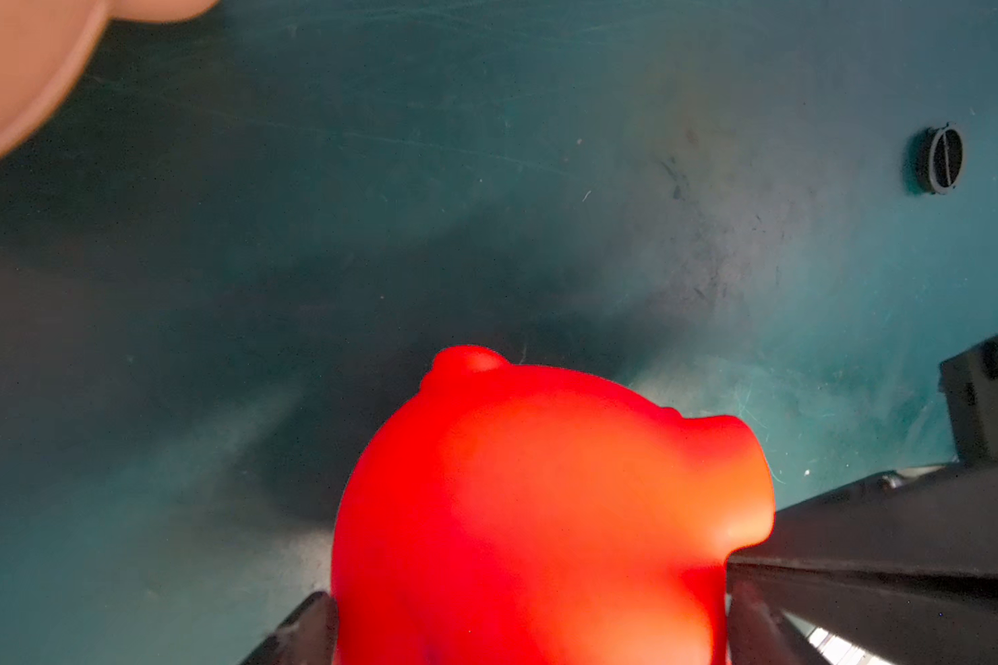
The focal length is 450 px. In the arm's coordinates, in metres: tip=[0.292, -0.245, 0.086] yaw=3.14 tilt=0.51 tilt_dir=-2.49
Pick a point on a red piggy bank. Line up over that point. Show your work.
Red piggy bank: pixel (541, 516)
Where the gripper would land: (531, 577)
Gap right in the image ≈ 0.001 m
Gap up in the image ≈ 0.014 m
Image right, in the arm's axes = (cos(yaw), sin(yaw)) = (cos(3.14), sin(3.14)) = (-1.000, 0.002)
Image up, in the arm's axes = (-sin(yaw), cos(yaw)) = (-0.002, -1.000)
Move = gap right × image right + gap up × image up = 0.001 × (-1.000, 0.002) + 0.014 × (-0.002, -1.000) = (-0.001, -0.014) m
New position = tip + move = (0.292, -0.245) + (-0.001, -0.014) = (0.291, -0.259) m
Length of the move = √((-0.001)² + (-0.014)²) = 0.014 m
Lined up before moving (within 0.02 m)? 0.014 < 0.02, so yes
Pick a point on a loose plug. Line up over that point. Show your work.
Loose plug: pixel (940, 158)
Where the gripper would land: (531, 577)
Gap right in the image ≈ 0.276 m
Gap up in the image ≈ 0.105 m
Image right, in the arm's axes = (cos(yaw), sin(yaw)) = (cos(3.14), sin(3.14)) = (-1.000, 0.002)
Image up, in the arm's axes = (-sin(yaw), cos(yaw)) = (-0.002, -1.000)
Move = gap right × image right + gap up × image up = 0.276 × (-1.000, 0.002) + 0.105 × (-0.002, -1.000) = (-0.276, -0.104) m
New position = tip + move = (0.292, -0.245) + (-0.276, -0.104) = (0.016, -0.349) m
Length of the move = √((-0.276)² + (-0.104)²) = 0.295 m
Lined up before moving (within 0.02 m)? 0.295 ≥ 0.02, so no
